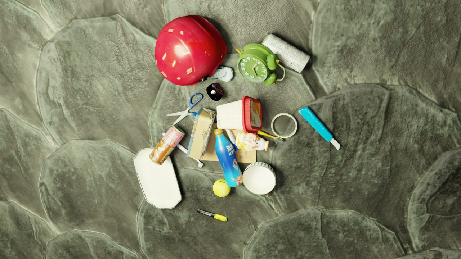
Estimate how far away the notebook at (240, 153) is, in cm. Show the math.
Opposite edges: (200, 159), (256, 159)
Physical span across the view ≈ 19.8 cm
Span in the image = 256 - 200 = 56 px
Focal length ≈ 330 px
Distance from the camera = focal length * physical span / span in the image = 330 * 19.8 / 56 = 116.7 cm
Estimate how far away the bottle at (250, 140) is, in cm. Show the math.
Opposite edges: (235, 138), (268, 145)
Physical span across the view ≈ 11.2 cm
Span in the image = sqrt((268 - 235)^2 + (145 - 138)^2) = 34 px
Distance from the camera = focal length * physical span / span in the image = 330 * 11.2 / 34 = 108.7 cm
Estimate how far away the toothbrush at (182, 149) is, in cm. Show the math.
Opposite edges: (163, 132), (202, 166)
Physical span across the view ≈ 19.1 cm
Span in the image = sqrt((202 - 163)^2 + (166 - 132)^2) = 52 px
Distance from the camera = focal length * physical span / span in the image = 330 * 19.1 / 52 = 121.2 cm
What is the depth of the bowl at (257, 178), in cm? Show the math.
Opposite edges: (242, 178), (276, 178)
Physical span across the view ≈ 11.7 cm
Span in the image = 276 - 242 = 34 px
Distance from the camera = focal length * physical span / span in the image = 330 * 11.7 / 34 = 113.6 cm
